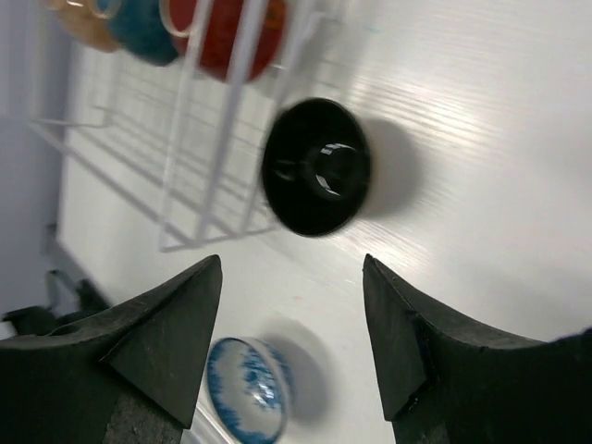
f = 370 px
[INFO] forward fingertip travel left to the red bowl at (210,64): 22.5 cm
[INFO] camera range to the blue bowl at (136,27): 35.9 cm
[INFO] which closer to hand, the black bowl at (317,168) or the blue-and-white patterned bowl at (250,379): The black bowl
[INFO] the red bowl at (210,64) horizontal offset from tool tip: Left 7.8 cm
[INFO] the blue bowl at (136,27) lateral side vs the fingertips: Left
